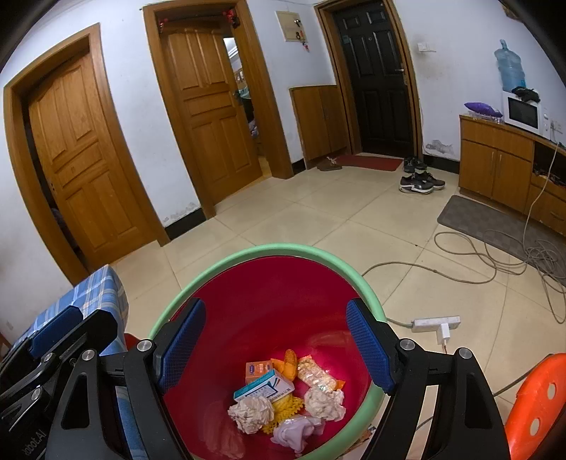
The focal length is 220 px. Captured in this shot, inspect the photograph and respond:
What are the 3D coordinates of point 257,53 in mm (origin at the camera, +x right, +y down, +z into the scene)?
(-182, -1699, 1431)

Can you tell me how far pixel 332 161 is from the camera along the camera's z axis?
2085 mm

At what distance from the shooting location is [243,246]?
130.9 centimetres

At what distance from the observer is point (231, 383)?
0.30m

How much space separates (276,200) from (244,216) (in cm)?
29.6

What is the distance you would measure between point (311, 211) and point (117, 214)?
159.0 cm

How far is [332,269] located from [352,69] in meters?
2.75

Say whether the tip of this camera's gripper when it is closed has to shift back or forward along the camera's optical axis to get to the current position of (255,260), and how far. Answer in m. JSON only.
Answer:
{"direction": "forward", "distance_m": 0.136}

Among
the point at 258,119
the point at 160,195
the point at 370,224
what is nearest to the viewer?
the point at 370,224

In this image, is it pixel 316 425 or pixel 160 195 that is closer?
pixel 316 425

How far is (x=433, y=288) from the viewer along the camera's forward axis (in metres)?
0.71

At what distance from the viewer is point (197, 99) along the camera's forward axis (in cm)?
158.0

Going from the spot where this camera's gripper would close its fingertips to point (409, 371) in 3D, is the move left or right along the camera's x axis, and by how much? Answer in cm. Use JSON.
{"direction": "right", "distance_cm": 4.6}

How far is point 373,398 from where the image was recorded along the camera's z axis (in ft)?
0.35

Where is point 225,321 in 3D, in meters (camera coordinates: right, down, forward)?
(-0.073, 0.112, 0.288)

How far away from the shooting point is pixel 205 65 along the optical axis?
1.50 metres

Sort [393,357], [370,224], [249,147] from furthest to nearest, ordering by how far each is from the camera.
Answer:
[249,147], [370,224], [393,357]

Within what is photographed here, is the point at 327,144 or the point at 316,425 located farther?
the point at 327,144

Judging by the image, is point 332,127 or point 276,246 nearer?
point 276,246

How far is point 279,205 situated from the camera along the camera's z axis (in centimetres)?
165.3

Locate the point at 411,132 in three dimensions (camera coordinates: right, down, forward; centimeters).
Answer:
(140.4, -114.3, 178.0)

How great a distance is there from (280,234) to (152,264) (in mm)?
951

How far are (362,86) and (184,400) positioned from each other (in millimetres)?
2865

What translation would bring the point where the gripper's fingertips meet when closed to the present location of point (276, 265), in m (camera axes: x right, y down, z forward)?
(-0.002, -0.007, 0.137)

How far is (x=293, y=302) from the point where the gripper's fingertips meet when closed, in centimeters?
17.1

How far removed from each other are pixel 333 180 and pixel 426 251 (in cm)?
114.2

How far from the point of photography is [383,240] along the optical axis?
3.390 feet
